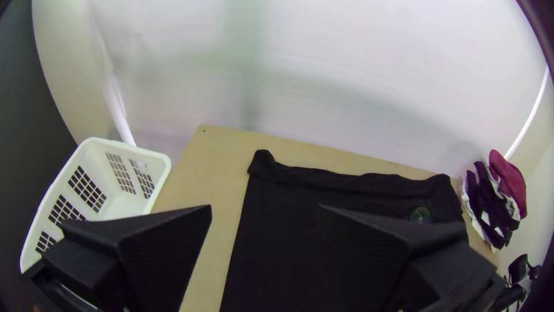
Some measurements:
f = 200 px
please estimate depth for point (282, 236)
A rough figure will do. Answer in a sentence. That's 36 cm.
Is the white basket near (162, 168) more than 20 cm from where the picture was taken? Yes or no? Yes.
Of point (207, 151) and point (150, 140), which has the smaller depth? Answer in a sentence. Pretty sure it's point (207, 151).
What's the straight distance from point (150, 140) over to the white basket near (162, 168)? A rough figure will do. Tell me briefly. ~32 cm
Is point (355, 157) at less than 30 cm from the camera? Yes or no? No.
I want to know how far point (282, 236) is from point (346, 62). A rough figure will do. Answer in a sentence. That's roughly 44 cm.
